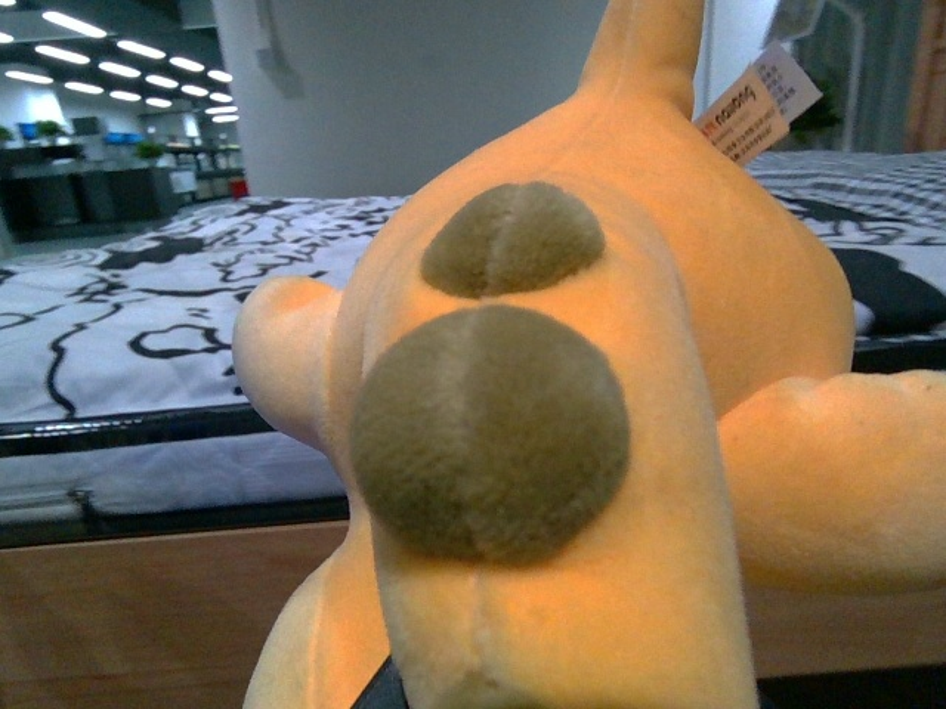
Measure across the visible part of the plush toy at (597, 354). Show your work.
Physical span ≈ 15.8 cm
Opposite edges: (235, 354), (850, 354)
Span in pixels = 850 − 235 = 615 px
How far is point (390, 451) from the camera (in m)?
0.064
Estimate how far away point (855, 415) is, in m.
0.102
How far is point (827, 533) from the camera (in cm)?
9.8
